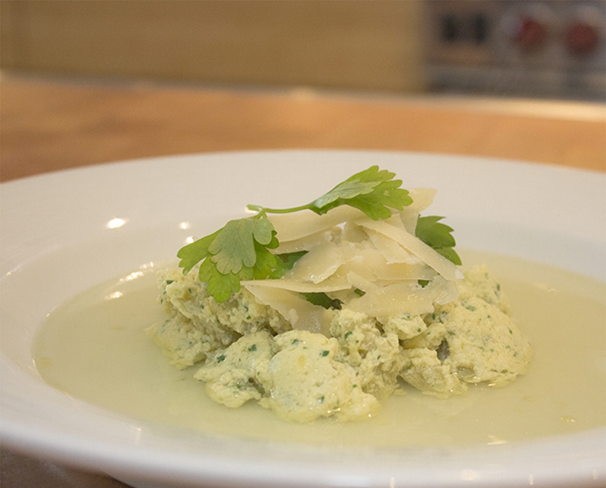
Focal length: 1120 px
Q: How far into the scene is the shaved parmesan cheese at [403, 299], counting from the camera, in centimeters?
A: approximately 34.5 cm
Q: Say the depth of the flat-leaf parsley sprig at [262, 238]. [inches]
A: approximately 13.5 in
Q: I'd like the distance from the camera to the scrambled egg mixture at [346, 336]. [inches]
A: approximately 13.0 in
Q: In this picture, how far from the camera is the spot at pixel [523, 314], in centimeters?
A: approximately 40.0 cm
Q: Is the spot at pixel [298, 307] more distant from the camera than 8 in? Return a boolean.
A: true
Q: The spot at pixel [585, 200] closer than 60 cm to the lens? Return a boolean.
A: true
